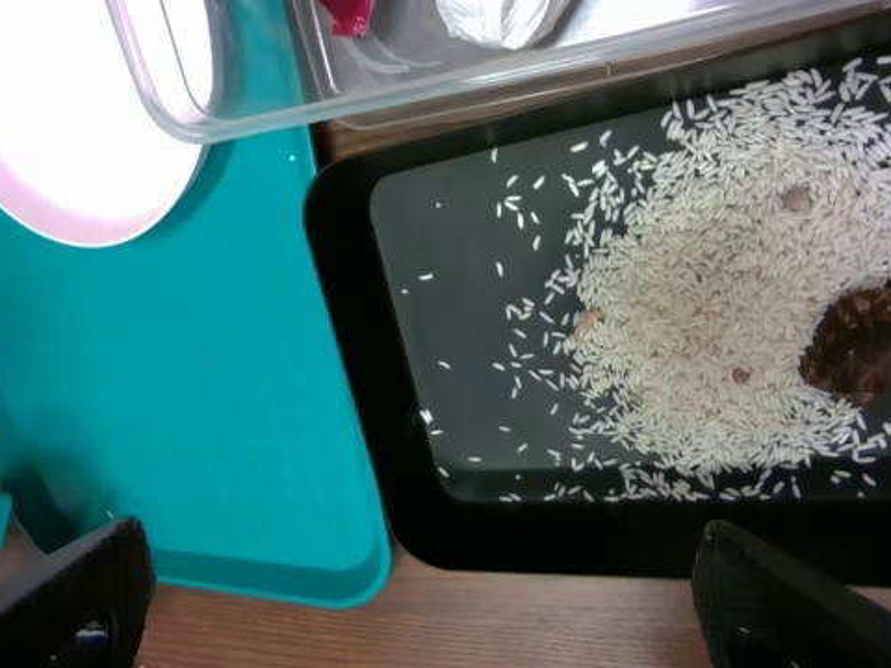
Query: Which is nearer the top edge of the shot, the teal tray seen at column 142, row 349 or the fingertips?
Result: the teal tray seen at column 142, row 349
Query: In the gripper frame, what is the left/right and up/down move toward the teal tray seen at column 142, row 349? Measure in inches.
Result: 6.5 left, 3.4 down
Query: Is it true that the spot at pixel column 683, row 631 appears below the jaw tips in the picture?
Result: yes
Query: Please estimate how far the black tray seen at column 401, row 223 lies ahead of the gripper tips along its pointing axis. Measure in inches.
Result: 7.6
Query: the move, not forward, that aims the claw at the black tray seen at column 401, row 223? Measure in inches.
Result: 0.4 left, 0.1 up
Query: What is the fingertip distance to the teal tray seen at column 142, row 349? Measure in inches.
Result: 12.0
